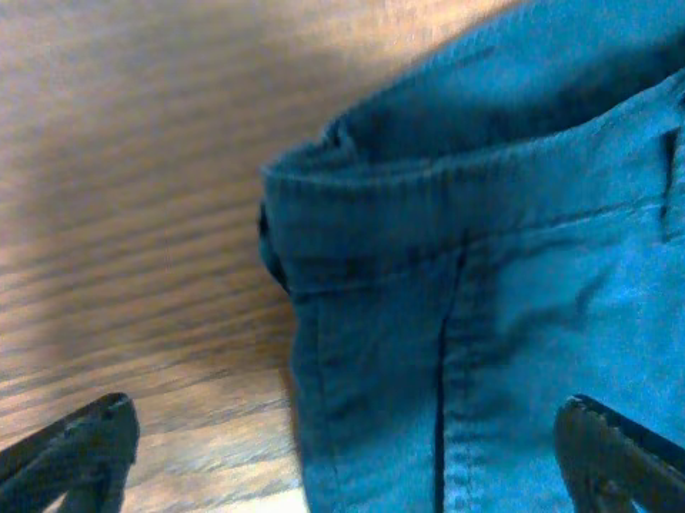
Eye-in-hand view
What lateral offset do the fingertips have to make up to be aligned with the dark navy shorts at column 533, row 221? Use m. right: 0.05
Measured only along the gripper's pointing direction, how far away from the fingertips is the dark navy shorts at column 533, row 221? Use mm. 51
